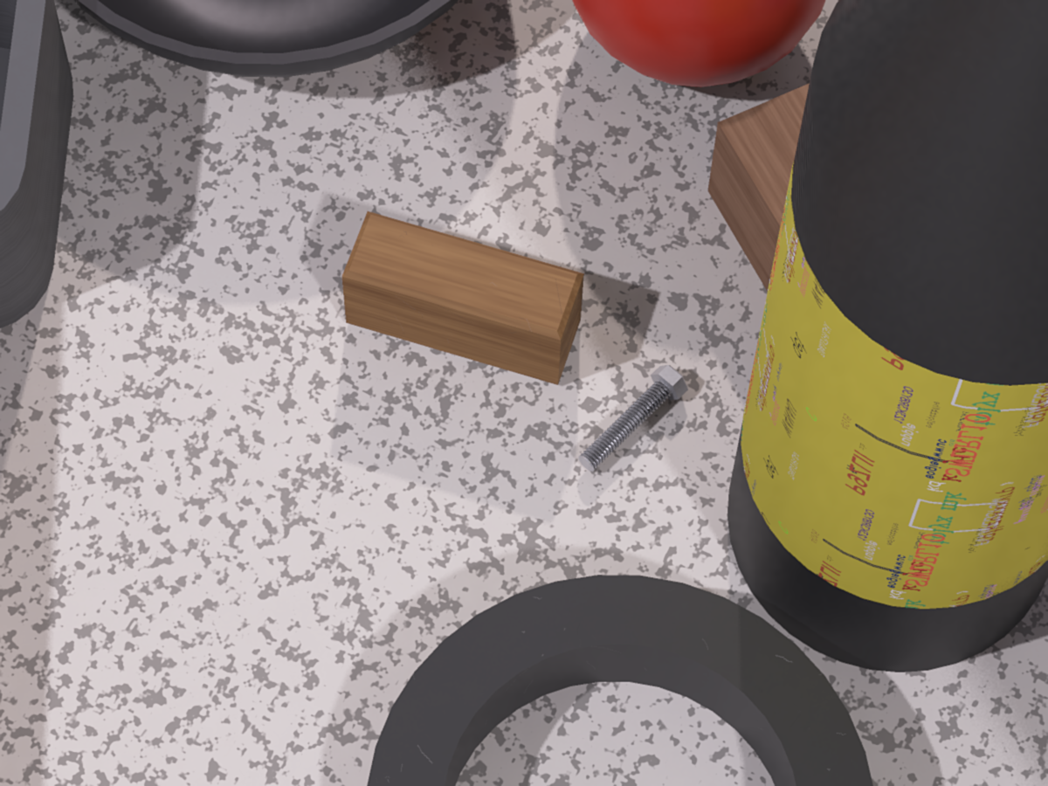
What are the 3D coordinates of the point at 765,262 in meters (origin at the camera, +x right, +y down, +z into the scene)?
(0.057, -0.031, 0.689)

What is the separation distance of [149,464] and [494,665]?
0.334 feet

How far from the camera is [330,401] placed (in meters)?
0.683

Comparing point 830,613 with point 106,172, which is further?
point 106,172

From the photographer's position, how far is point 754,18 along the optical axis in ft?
2.226

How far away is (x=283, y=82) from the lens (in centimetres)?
72.0

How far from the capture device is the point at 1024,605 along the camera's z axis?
64.9cm

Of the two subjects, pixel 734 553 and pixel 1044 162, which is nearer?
pixel 1044 162

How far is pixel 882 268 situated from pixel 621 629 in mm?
156

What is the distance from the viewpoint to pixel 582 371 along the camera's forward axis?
2.253 feet

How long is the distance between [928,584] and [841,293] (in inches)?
4.22

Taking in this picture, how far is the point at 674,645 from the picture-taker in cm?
63.2

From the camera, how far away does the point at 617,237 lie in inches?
27.66

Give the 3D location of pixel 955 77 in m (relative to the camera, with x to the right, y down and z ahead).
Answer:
(0.070, -0.051, 0.468)

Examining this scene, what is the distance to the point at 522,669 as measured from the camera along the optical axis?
2.064 feet

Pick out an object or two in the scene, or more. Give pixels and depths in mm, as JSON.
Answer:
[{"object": "bolt", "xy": [635, 415], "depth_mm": 676}]

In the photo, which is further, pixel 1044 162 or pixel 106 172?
pixel 106 172
